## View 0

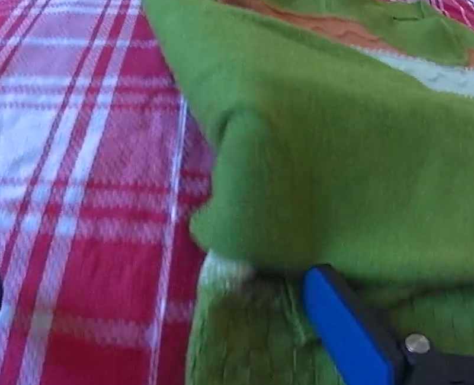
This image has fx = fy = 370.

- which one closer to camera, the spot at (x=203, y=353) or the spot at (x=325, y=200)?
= spot at (x=203, y=353)
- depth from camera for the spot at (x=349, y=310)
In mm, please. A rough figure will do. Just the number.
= 89
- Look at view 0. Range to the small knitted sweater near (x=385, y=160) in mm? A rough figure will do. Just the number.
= 133
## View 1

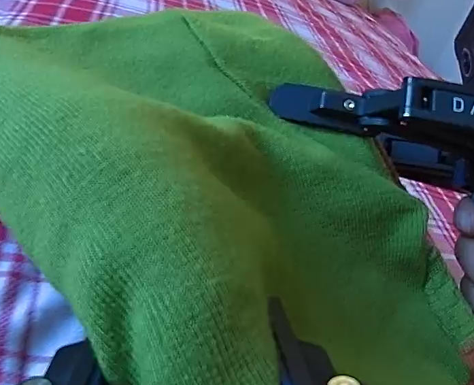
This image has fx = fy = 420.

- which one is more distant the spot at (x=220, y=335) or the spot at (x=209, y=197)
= spot at (x=209, y=197)
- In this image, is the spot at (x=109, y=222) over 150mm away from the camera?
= nope
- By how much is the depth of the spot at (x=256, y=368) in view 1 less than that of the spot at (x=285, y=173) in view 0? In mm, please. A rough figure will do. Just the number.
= 34
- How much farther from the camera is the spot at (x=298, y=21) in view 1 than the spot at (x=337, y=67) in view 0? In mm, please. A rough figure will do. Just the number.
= 669
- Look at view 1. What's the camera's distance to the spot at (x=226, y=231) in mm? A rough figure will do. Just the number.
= 110
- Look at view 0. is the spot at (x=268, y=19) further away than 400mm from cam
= nope
